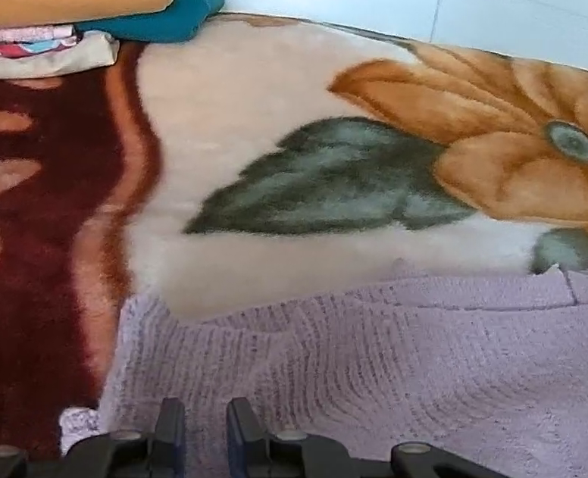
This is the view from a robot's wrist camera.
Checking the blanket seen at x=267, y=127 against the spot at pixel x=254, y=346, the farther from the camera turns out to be the blanket seen at x=267, y=127.
